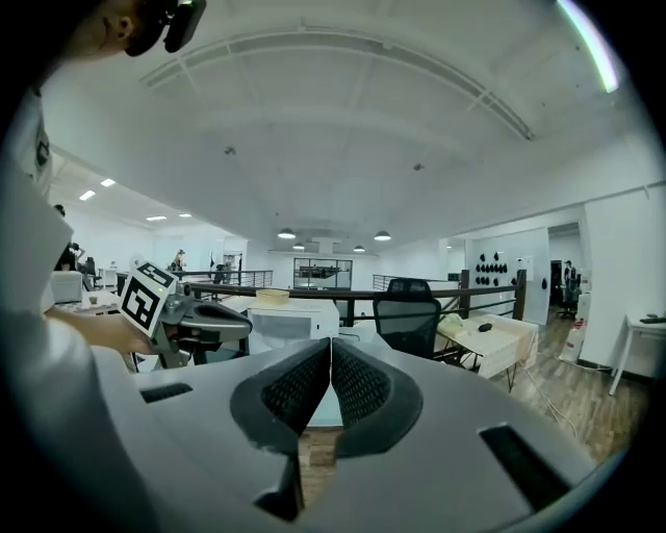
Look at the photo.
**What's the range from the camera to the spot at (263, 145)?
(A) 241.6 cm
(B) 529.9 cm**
(A)

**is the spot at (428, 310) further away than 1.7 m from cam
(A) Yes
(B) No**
(B)

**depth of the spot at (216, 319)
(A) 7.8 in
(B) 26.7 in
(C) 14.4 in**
(A)

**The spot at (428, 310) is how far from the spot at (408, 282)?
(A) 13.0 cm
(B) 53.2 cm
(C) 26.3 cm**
(C)

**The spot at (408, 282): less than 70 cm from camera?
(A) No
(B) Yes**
(A)

